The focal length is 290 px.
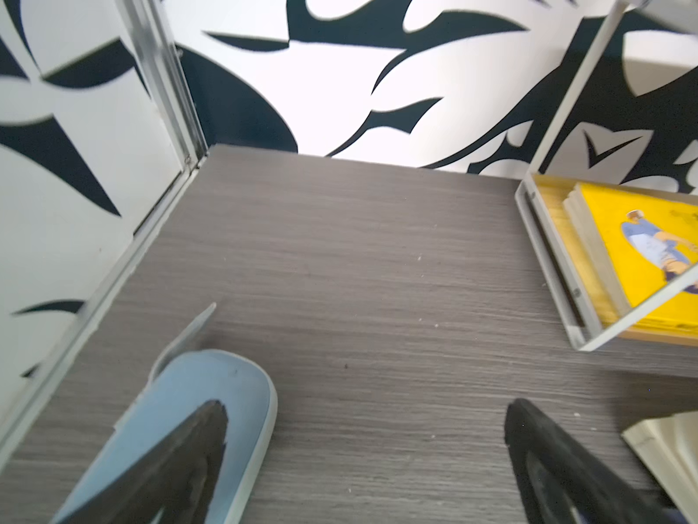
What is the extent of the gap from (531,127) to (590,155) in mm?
106

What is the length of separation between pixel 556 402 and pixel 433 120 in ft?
1.116

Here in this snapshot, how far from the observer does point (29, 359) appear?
0.276 meters

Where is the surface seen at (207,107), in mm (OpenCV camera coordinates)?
(-199, -205, 418)

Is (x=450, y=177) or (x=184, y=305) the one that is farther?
(x=450, y=177)

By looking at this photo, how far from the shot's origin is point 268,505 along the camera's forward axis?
18.6 centimetres

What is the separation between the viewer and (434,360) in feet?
0.799

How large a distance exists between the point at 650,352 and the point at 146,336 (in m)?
0.438

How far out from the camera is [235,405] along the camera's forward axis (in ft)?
0.595

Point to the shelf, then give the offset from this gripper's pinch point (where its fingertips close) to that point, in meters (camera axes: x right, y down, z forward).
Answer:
(560, 272), offset (0.214, -0.038, 0.195)

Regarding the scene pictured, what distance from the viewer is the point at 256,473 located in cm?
17.6

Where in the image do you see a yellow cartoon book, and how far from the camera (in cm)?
[669, 263], 25.0 cm

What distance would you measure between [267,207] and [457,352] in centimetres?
25.0

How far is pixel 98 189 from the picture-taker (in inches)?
12.72

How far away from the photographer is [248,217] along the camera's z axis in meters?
0.336

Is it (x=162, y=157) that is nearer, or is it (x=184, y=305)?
(x=184, y=305)

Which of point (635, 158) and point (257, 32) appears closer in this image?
point (257, 32)

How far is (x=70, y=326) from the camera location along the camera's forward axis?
1.013ft

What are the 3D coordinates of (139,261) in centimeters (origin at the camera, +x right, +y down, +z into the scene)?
(-19.8, -0.1, 29.1)
